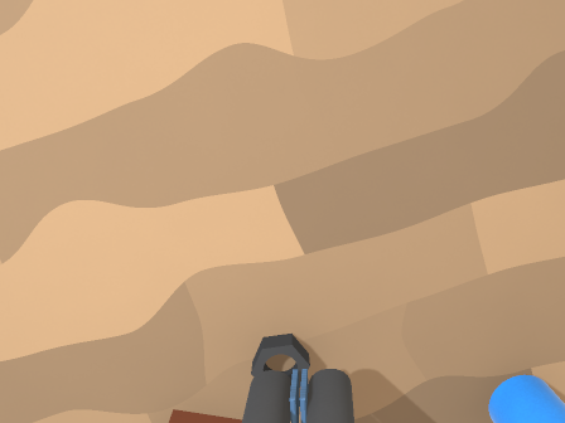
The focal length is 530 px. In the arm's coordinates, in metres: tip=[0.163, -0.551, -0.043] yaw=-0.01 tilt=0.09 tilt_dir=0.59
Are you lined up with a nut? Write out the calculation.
Nut: pixel (280, 348)
Where the gripper would land: (300, 370)
Gap right in the picture ≈ -0.006 m
Gap up in the picture ≈ 0.009 m
Picture right, in the arm's axes = (cos(yaw), sin(yaw)) = (cos(-0.01), sin(-0.01)) = (1.000, -0.010)
Picture up, in the arm's axes = (-sin(yaw), cos(yaw)) = (0.010, 1.000)
Move = gap right * picture right + gap up * picture up = -0.006 * (1.000, -0.010) + 0.009 * (0.010, 1.000) = (-0.006, 0.009) m
Goal = tip + move = (0.163, -0.551) + (-0.006, 0.009) = (0.157, -0.542) m
Length of the move = sqrt((-0.006)^2 + 0.009^2) = 0.011 m
Lined up (within 0.02 m)? 0.011 < 0.02, so yes
